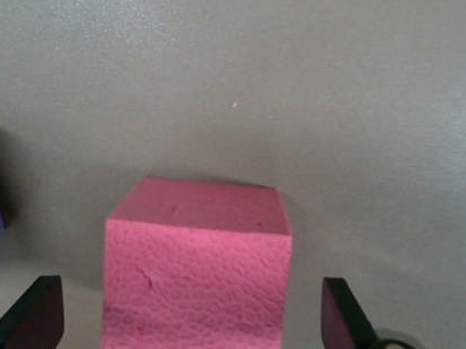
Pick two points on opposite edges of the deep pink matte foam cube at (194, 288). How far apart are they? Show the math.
True span: about 5.9 cm
Endpoints: (104, 281), (286, 297)
Span in pixels = sqrt((286 - 104)^2 + (297 - 281)^2) = 183 px
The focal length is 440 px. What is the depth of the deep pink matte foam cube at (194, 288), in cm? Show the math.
Depth = focal length * true span / span in pixels = 440 * 5.9 / 183 = 14.2 cm
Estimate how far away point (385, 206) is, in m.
0.195
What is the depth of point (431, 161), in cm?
19.1
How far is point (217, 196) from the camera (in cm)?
17.9
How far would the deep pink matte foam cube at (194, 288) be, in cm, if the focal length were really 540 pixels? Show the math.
Depth = focal length * true span / span in pixels = 540 * 5.9 / 183 = 17.4 cm
